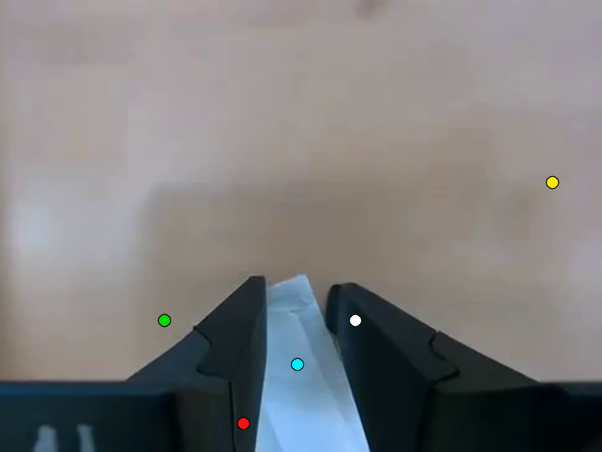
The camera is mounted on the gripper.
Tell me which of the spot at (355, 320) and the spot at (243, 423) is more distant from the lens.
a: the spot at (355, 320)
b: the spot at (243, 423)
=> a
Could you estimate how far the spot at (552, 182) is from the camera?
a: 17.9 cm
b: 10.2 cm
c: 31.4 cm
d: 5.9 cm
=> b
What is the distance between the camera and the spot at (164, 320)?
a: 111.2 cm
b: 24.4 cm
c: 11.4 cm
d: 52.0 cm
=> c
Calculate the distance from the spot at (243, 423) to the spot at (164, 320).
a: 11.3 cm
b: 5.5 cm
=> b
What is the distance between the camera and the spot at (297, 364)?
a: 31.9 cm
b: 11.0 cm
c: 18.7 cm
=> b
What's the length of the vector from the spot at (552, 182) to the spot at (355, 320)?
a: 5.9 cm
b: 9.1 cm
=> a
